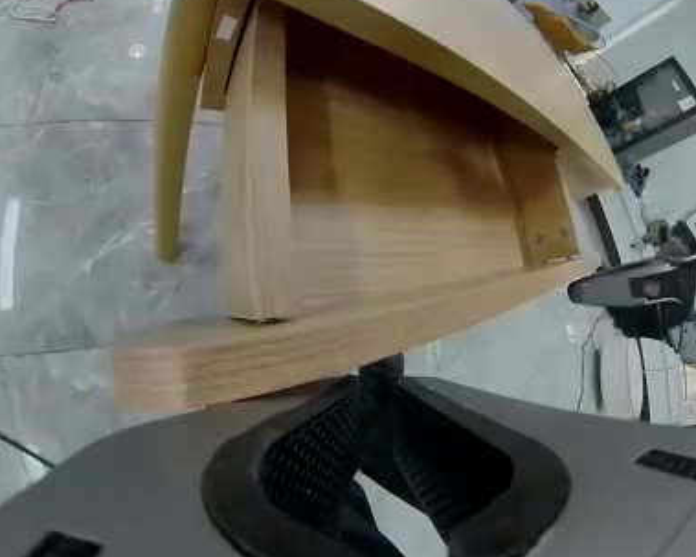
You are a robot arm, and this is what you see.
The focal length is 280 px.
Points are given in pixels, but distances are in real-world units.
Query: distance from the spot at pixel x=177, y=423 to the spot at pixel x=155, y=260? A rough figure will do.
Result: About 42 cm.
Query: distance from the spot at pixel x=353, y=182 to the spot at pixel x=184, y=203? A rough figure will do.
Result: About 40 cm.
Query: distance from the spot at pixel x=171, y=107 to the spot at pixel x=500, y=247? A rough figure will do.
Result: About 36 cm.
Query: Camera distance of the spot at pixel x=171, y=107? A rough figure will do.
Result: About 19 cm.
Query: Tell me the distance from the camera to the spot at pixel x=184, y=203. A rough figure will do.
Result: About 46 cm.
Query: Does the camera see the spot at pixel x=353, y=182 from a shorter distance than the spot at pixel x=612, y=195? Yes or no?
Result: Yes.
Query: Estimate depth: the spot at pixel x=155, y=260. A rough figure will do.
Result: About 42 cm.
